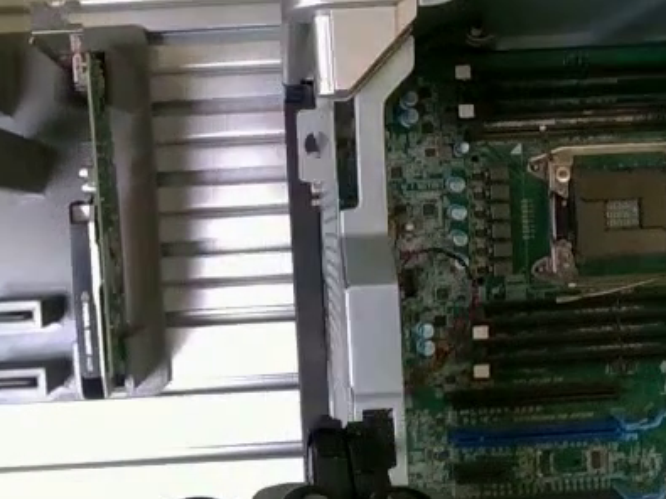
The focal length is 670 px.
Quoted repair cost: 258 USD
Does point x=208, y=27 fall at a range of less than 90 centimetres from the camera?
Yes
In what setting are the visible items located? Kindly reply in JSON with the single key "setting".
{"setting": "inside an open metal computer case"}
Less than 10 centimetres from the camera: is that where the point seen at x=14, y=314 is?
No
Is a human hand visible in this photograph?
No, no human hand is visible in the photograph.
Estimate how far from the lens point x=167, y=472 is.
About 37.5 centimetres
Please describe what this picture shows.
The picture shows the inside of an open computer case, with a green circuit board on the right, a grey metal bracket in the middle, ridged silver metal and an upright green board on the left, and dark gripper parts at the bottom edge.
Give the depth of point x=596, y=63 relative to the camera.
About 36.6 centimetres
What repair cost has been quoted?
The quoted repair cost is 258 USD.
